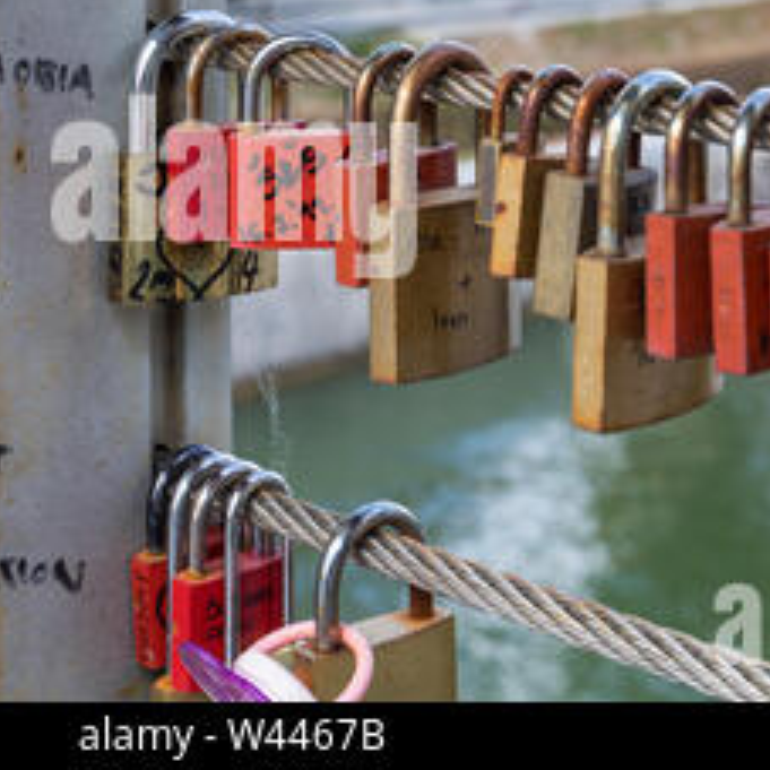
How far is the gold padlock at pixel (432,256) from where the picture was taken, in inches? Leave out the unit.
29.6
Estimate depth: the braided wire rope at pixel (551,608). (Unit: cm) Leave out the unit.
72.4
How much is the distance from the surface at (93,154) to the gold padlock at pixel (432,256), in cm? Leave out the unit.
12.5
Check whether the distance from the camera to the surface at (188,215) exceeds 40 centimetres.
yes
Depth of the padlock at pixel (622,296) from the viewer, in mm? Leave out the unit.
705
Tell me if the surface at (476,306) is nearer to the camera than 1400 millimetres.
yes
